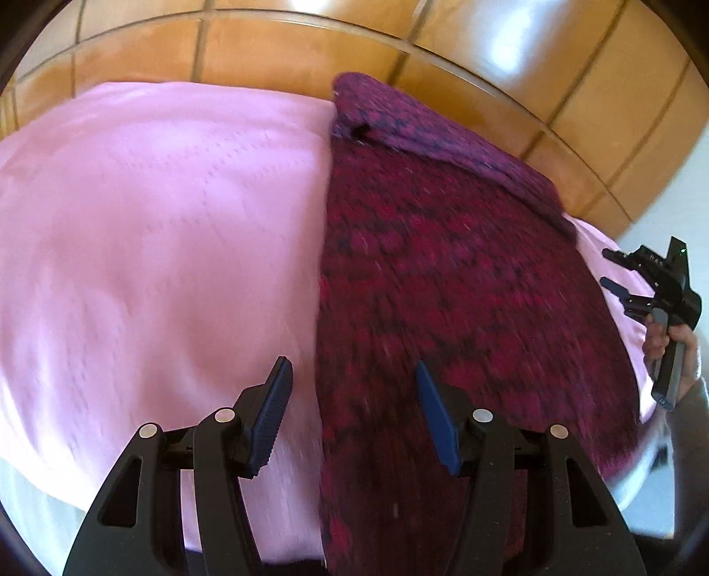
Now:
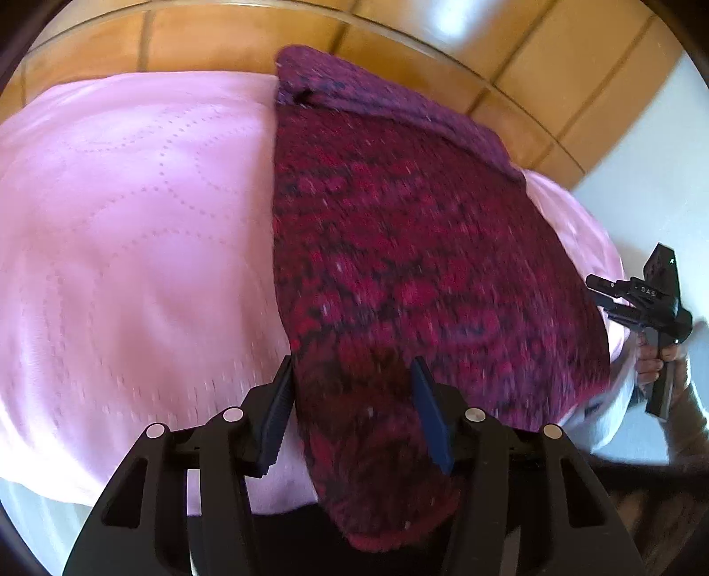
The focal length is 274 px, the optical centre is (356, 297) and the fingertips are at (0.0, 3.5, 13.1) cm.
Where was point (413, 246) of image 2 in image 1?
[467, 321]
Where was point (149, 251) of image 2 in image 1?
[183, 293]
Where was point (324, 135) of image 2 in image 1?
[381, 179]
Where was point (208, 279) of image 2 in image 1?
[243, 336]
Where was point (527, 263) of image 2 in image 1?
[575, 334]
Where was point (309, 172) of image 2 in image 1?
[364, 225]
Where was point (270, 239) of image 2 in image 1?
[314, 303]
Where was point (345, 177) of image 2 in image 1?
[401, 233]
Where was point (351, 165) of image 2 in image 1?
[409, 218]
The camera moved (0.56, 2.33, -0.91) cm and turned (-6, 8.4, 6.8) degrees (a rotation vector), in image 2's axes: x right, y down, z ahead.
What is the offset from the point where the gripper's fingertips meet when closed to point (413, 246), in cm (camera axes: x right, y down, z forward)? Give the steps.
Same point in image 1: (467, 321)
Lens distortion: small
Corrected for the turn = (467, 321) rotated by (6, -8.4, -6.8) degrees = (423, 281)
Shift in y = 281 - 246 = 35 px
Pixels from centre = 281 - 297 = -16 px
Depth = (focal length × move down - pixels from centre × move ahead) / shift = (274 × 2.33 - (-16) × (-0.91)) / 35 = (638.42 - 14.56) / 35 = 623.86 / 35 = 17.8 cm
Right of the camera = (x - centre x) × depth / focal length = (413 - 356) × 17.8 / 274 = 3.7 cm
Down from the camera = (y - centre y) × depth / focal length = (246 - 297) × 17.8 / 274 = -3.3 cm
Offset = (right, down, depth) - fingertips = (3.7, -3.3, 17.8) - (0.0, 3.5, 13.1) = (3.7, -6.8, 4.7) cm
Is that point where the fingertips would close? no
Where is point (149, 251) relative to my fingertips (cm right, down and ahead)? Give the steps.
Same point in image 1: (183, 293)
Lens distortion: too large to triangulate
Depth ≈ 11.7 cm
Right of the camera ≈ -11.3 cm
Down from the camera ≈ -2.5 cm
Offset = (right, down, depth) - fingertips = (-11.3, -2.5, 11.7) - (0.0, 3.5, 13.1) = (-11.3, -6.0, -1.4) cm
Is that point where the fingertips would close? no
